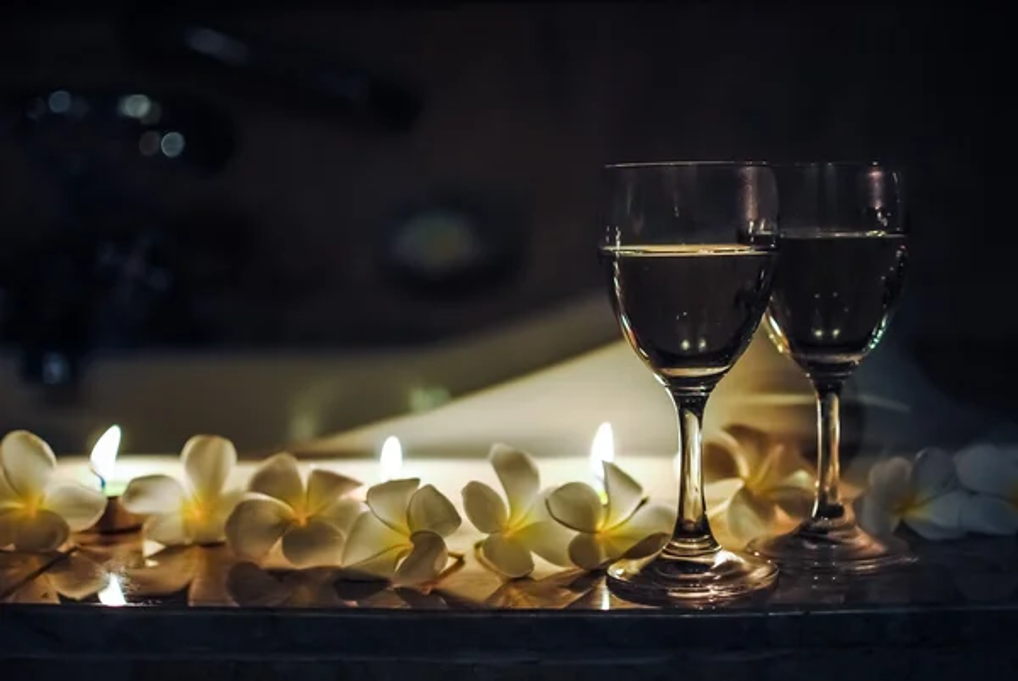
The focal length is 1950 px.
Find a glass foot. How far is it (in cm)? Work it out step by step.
Pixel: (691, 578)
Endpoints: (608, 579), (776, 574)
Span in pixels = √((776 − 608)² + (579 − 574)²) = 168 px
Actual span ≈ 6.3 cm
Depth = focal length × actual span / span in pixels = 1950 × 6.3 / 168 = 73.1 cm
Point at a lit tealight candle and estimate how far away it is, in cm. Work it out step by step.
Pixel: (111, 484)
Endpoints: (104, 433), (117, 530)
Span in pixels = √((117 − 104)² + (530 − 433)²) = 98 px
Actual span ≈ 4.2 cm
Depth = focal length × actual span / span in pixels = 1950 × 4.2 / 98 = 83.6 cm
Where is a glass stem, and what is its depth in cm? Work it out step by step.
Pixel: (691, 476)
Endpoints: (689, 394), (694, 551)
Span in pixels = √((694 − 689)² + (551 − 394)²) = 157 px
Actual span ≈ 6.0 cm
Depth = focal length × actual span / span in pixels = 1950 × 6.0 / 157 = 74.5 cm
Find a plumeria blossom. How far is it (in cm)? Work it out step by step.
Pixel: (294, 513)
Endpoints: (226, 523), (360, 506)
Span in pixels = √((360 − 226)² + (523 − 506)²) = 135 px
Actual span ≈ 5.5 cm
Depth = focal length × actual span / span in pixels = 1950 × 5.5 / 135 = 79.4 cm
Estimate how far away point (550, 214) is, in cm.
98.2
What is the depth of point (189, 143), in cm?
99.5
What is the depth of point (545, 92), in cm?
98.2
